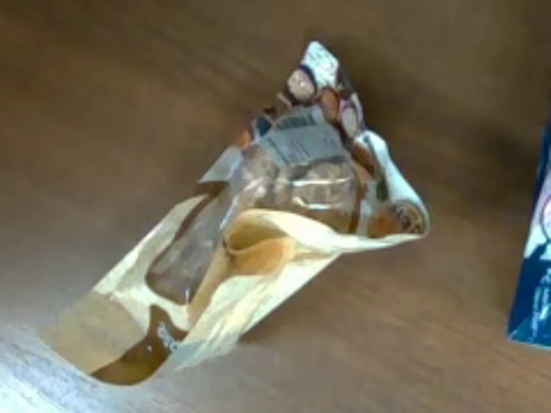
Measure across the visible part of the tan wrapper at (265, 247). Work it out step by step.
True size ≈ 17.2 cm
Opposite edges: (139, 383), (373, 133)
Apparent size = sqrt((373 - 139)^2 + (383 - 133)^2) = 342 px
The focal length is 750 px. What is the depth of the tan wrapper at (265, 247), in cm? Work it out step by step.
Distance = focal length * true size / apparent size = 750 * 17.2 / 342 = 37.7 cm
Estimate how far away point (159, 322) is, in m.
0.40
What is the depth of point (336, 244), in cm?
35.6
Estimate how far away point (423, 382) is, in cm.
39.0
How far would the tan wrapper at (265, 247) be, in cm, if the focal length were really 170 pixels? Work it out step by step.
Distance = focal length * true size / apparent size = 170 * 17.2 / 342 = 8.5 cm
